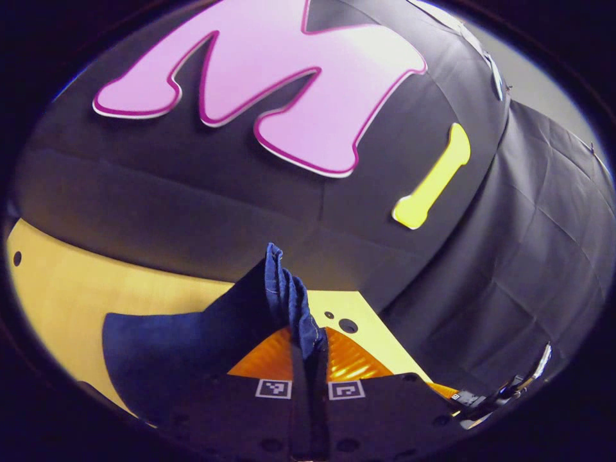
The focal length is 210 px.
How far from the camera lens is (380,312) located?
28.39 inches

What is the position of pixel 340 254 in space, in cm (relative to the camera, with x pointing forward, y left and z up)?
(38.8, -6.2, -5.1)

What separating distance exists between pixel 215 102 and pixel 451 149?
16.23 inches

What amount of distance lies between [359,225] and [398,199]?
9.3cm

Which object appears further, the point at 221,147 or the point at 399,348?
the point at 399,348

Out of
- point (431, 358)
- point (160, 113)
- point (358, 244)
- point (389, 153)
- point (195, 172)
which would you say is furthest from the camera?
point (431, 358)

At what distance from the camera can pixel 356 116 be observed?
0.21 meters

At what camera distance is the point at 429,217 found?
0.43 metres

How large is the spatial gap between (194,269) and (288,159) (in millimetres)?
242

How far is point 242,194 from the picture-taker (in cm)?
23.2

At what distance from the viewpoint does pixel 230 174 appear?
8.21 inches

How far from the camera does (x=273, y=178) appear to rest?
23.1 cm

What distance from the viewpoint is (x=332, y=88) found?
17.0 cm

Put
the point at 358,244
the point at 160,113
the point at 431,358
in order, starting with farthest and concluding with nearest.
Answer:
the point at 431,358
the point at 358,244
the point at 160,113

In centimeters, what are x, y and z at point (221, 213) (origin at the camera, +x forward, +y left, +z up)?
(23.8, 10.7, 2.5)

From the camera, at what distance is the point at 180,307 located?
27.2 centimetres

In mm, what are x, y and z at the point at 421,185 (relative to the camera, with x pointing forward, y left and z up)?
(341, -217, 99)

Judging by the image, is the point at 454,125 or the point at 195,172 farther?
the point at 454,125

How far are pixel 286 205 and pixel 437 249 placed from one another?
58.6 centimetres

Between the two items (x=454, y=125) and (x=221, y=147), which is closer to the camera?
(x=221, y=147)

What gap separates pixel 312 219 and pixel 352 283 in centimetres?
29.8

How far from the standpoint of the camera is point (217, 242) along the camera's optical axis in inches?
10.56

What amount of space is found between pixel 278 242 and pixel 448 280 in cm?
64.0
